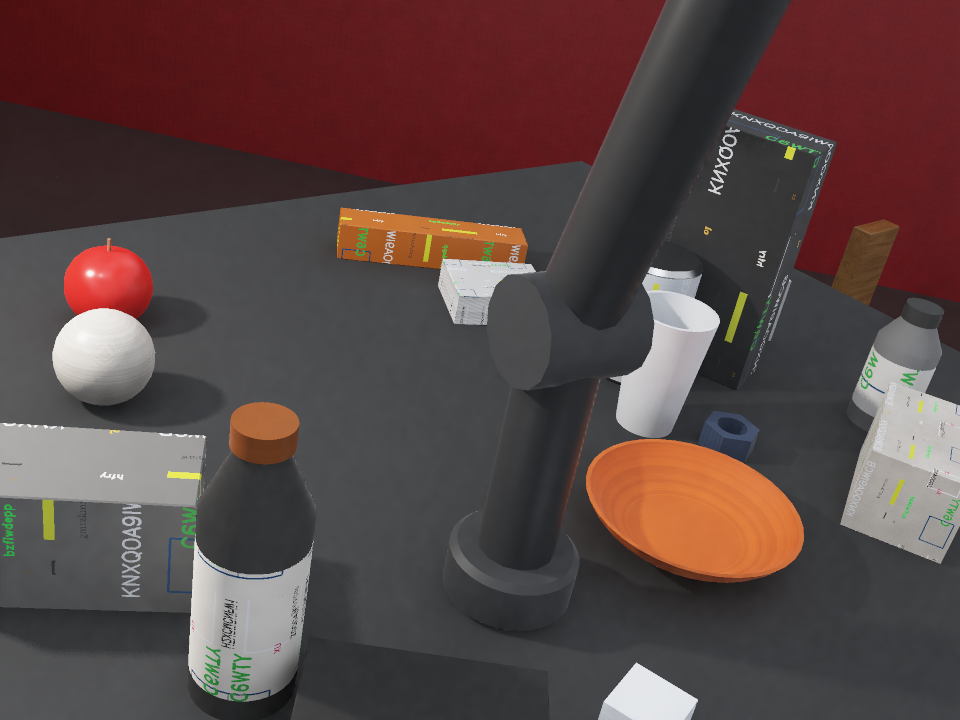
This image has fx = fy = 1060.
The bottle at x=251, y=570 and the nut at x=729, y=435: which one is nearer to the camera? bottle
I want to know how far the spot at x=264, y=389 is from the bottle at x=251, y=570. Use inches. 12.9
Which object has the greater depth, the spot at x=383, y=499 or the spot at x=565, y=91? spot at x=565, y=91
Checking: how far is the spot at x=578, y=719 from my camera right now in inches? 22.2
How much distance lies between the nut at x=729, y=435 and the cup at x=666, y=364, point to point in inches? 3.1
